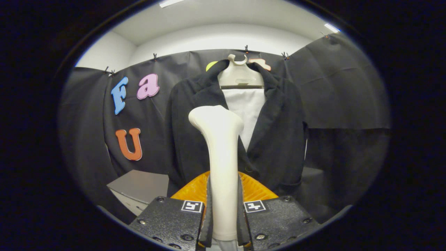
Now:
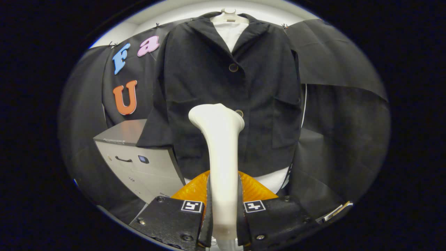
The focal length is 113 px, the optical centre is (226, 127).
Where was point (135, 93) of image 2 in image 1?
[139, 142]
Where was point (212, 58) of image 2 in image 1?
hidden
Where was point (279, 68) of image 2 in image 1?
[291, 152]
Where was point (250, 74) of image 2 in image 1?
[265, 167]
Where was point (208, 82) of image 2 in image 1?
hidden
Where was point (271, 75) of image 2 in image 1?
[283, 162]
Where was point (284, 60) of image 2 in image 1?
[296, 140]
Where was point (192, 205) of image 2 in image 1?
on the gripper
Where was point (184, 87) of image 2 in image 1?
hidden
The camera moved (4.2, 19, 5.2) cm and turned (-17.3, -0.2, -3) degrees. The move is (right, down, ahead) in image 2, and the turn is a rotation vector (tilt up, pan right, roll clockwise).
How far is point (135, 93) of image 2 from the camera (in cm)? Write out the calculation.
Same point in image 1: (139, 142)
Lens distortion: too large to triangulate
Estimated depth ≈ 61.7 cm
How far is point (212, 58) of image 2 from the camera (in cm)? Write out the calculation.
Same point in image 1: hidden, so can't triangulate
Estimated depth ≈ 22.2 cm
